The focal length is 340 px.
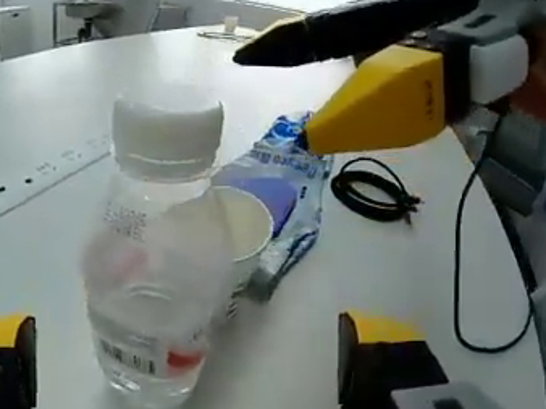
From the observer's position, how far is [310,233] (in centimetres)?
33.8

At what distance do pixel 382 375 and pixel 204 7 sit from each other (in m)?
2.76

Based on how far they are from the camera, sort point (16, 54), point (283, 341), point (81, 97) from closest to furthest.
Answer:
point (283, 341) < point (81, 97) < point (16, 54)

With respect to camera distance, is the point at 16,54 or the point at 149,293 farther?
the point at 16,54

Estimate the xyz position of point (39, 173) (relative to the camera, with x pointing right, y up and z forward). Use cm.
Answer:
(-25.6, 3.0, 31.2)

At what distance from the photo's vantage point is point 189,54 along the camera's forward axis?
0.95 metres

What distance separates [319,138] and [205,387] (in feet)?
0.56

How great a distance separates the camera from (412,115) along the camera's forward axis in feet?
0.34

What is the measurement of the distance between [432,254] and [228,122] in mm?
368

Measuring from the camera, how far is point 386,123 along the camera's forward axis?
0.334 ft

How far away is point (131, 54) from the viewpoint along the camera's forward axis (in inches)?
32.89

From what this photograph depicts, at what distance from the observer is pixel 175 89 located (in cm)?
9.2

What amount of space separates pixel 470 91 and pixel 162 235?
119 millimetres

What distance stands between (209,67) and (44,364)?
827mm

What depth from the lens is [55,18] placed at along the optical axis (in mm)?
2230

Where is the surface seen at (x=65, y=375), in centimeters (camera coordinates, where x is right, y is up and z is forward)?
(-11.9, -11.2, 16.3)

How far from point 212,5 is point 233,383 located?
2.67 metres

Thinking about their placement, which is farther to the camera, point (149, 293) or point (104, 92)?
point (104, 92)

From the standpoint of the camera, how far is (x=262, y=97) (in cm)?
69.1

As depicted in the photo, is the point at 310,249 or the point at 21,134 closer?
the point at 310,249

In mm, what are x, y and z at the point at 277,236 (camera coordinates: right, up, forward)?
(4, -30, 323)

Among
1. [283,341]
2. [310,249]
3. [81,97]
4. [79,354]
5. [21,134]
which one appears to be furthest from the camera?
[81,97]

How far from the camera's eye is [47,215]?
26.7cm
